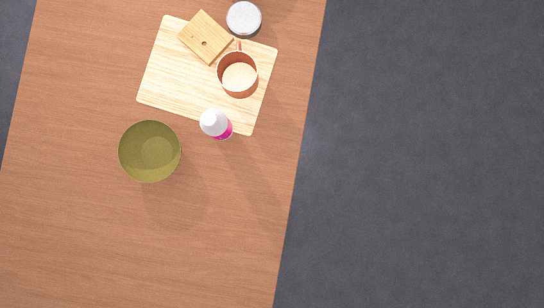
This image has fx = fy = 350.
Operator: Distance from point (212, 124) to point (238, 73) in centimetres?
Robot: 23 cm
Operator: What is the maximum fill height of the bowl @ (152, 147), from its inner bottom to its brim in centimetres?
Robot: 5 cm
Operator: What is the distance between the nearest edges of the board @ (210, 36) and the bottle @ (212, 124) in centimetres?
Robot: 13 cm
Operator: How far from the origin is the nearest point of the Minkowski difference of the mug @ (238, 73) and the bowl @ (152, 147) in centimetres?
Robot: 15 cm
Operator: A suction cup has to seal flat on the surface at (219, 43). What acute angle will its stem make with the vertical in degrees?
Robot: 0 degrees
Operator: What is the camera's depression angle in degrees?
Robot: 87 degrees
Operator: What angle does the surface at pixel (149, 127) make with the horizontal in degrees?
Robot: 55 degrees
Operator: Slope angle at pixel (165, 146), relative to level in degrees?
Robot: 0 degrees
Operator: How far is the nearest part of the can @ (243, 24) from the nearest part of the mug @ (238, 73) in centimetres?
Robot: 2 cm
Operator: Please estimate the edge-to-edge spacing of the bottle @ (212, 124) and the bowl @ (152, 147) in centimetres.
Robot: 7 cm
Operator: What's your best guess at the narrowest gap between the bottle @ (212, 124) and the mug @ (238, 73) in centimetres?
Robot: 5 cm
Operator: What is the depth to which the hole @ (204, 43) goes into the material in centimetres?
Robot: 1 cm
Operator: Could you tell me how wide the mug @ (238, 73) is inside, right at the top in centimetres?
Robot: 9 cm
